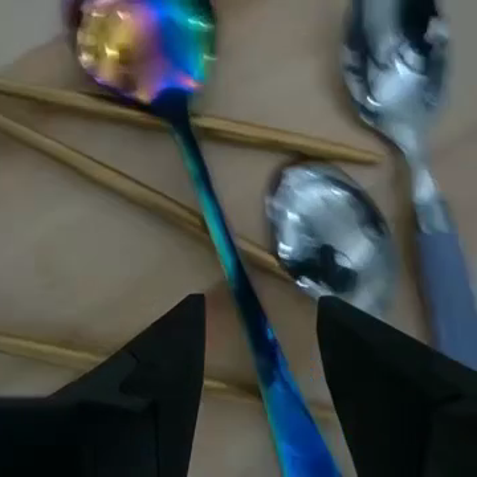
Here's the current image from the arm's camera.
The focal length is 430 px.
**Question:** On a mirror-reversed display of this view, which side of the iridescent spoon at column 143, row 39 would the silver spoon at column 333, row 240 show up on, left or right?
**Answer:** left

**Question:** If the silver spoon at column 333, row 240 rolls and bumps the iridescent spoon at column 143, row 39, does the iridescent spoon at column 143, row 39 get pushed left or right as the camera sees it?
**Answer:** left

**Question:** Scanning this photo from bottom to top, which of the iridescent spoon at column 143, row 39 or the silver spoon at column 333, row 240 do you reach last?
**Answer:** the iridescent spoon

